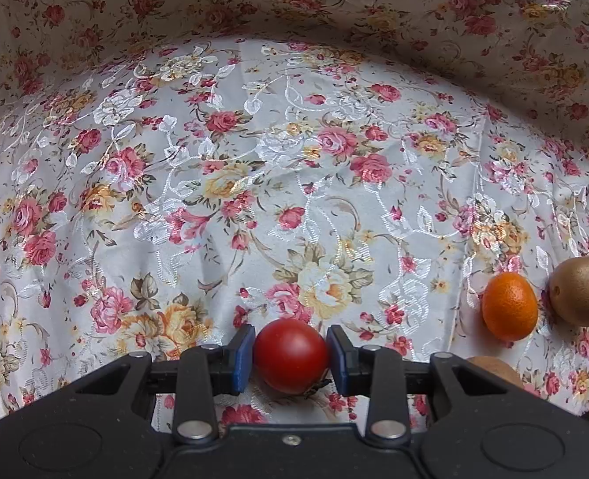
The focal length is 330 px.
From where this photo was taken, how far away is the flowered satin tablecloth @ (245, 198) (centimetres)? Roughly 19.3 centimetres.
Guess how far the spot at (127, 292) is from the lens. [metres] Roughly 0.164 metres.
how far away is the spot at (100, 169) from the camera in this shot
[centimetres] Roughly 19.3 centimetres.
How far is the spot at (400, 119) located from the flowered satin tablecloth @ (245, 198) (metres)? Roughly 0.138 metres.
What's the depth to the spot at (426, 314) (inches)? Roughly 6.9 inches.
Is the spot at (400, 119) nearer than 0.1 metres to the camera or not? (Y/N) N.
